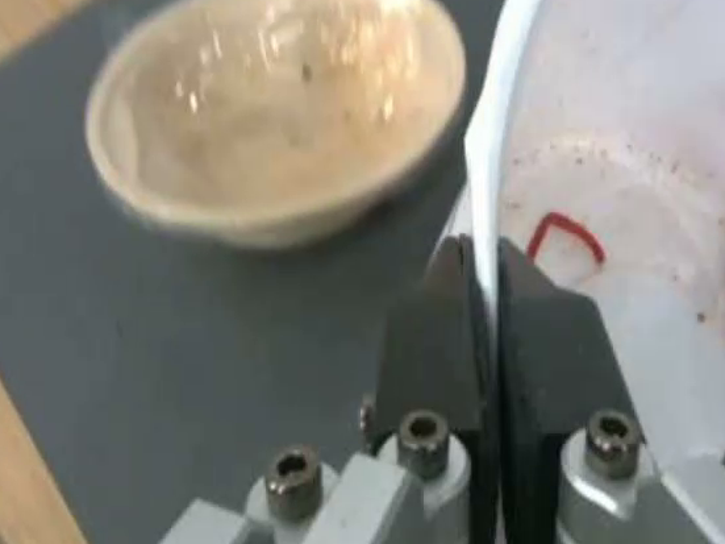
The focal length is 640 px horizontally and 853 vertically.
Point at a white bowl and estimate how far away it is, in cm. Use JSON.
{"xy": [267, 106], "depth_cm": 40.8}
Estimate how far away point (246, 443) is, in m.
0.346
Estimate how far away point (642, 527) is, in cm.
8.0
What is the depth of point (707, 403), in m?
0.198
